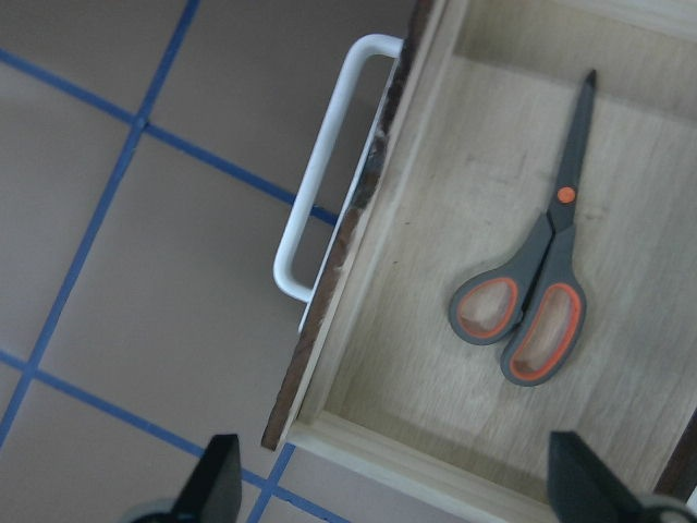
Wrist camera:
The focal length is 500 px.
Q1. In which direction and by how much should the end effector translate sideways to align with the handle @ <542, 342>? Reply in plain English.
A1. The arm's lateral step to align the jaws with the handle @ <542, 342> is 0.108 metres to the right.

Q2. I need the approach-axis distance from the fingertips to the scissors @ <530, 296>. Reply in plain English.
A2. Looking down the gripper's axis, the fingertips are behind the scissors @ <530, 296> by 0.158 metres.

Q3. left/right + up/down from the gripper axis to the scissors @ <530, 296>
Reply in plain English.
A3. The lateral and vertical move bringing the gripper in line with the scissors @ <530, 296> is 0.100 metres to the right and 0.020 metres up.

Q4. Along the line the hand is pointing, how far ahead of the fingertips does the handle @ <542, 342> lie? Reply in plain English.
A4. Counting only the direction the gripper points, the handle @ <542, 342> is ahead of the jaw tips by 0.157 metres.

